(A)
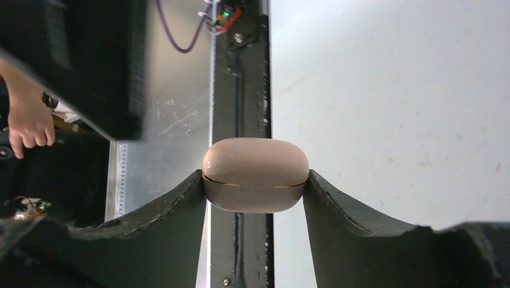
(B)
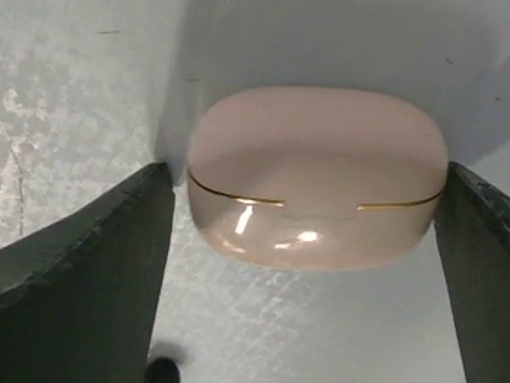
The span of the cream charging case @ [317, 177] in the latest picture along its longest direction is 5.3 centimeters.
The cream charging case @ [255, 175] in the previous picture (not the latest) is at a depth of 12.0 centimeters.
